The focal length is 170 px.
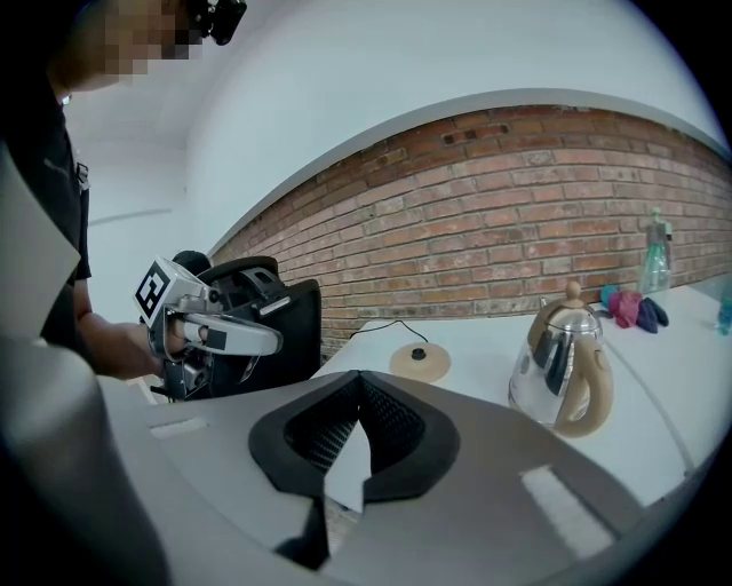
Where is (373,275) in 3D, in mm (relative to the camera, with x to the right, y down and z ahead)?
(44, -41, 724)

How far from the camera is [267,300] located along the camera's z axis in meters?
0.349

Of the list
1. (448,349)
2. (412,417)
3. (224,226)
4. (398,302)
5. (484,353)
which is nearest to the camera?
(412,417)

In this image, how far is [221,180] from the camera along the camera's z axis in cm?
90.7

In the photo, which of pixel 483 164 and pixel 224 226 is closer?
pixel 483 164

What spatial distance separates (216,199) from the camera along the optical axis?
3.238 ft

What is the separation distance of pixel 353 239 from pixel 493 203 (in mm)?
539

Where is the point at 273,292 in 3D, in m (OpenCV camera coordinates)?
(-0.203, 0.017, 0.371)

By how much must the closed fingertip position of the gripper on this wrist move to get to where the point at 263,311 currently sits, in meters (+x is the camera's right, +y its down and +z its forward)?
(-0.213, 0.007, 0.246)

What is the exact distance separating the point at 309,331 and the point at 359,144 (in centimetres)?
68.9

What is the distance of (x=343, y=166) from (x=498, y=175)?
58.7cm

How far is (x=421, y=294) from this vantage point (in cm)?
64.8

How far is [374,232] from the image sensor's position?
674 mm

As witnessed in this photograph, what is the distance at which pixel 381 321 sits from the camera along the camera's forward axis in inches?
29.73

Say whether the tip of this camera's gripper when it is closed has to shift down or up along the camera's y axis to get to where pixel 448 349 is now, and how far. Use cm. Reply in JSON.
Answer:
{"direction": "down", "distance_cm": 13.3}

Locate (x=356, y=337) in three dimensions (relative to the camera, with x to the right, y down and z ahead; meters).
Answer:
(-0.026, 0.203, 0.660)

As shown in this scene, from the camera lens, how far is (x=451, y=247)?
0.555 metres

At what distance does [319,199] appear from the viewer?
2.473 ft

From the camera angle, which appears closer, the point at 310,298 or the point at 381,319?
the point at 310,298

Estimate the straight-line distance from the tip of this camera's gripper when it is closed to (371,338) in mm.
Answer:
544

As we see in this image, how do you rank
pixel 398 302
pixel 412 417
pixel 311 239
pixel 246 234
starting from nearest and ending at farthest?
pixel 412 417 → pixel 398 302 → pixel 311 239 → pixel 246 234

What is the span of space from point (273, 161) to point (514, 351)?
112.0cm

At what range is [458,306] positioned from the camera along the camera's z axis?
0.591m

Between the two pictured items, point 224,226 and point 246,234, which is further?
point 246,234

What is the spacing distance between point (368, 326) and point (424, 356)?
1.110ft

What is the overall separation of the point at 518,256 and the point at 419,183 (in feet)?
1.378

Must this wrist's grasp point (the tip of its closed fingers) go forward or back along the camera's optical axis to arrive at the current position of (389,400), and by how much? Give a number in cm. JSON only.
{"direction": "back", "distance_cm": 3.8}
